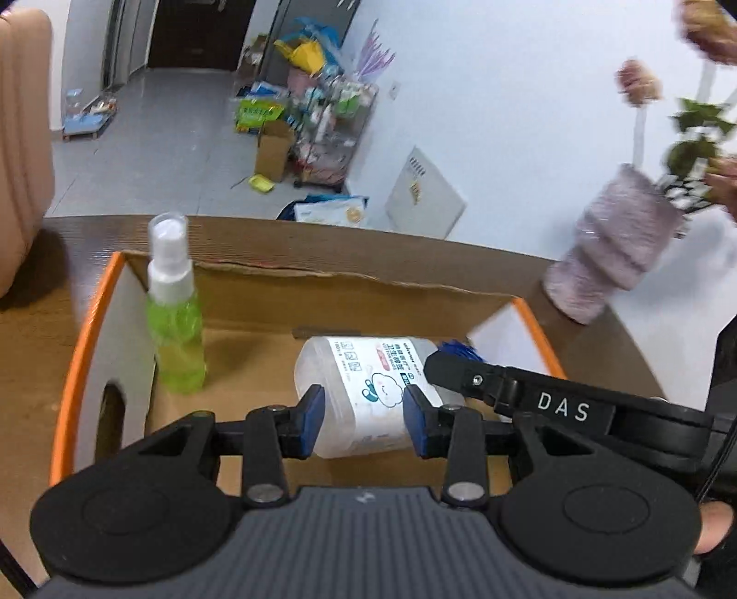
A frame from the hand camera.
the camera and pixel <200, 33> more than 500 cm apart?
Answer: no
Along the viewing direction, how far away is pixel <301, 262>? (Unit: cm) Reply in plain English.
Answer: 33 cm from the camera.
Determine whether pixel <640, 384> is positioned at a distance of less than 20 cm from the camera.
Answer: no
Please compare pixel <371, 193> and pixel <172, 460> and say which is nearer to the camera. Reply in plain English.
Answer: Pixel <172, 460> is closer.
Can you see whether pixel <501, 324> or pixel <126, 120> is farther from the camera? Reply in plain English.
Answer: Probably pixel <126, 120>.
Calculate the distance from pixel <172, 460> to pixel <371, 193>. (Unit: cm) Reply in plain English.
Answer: My estimate is 165 cm.
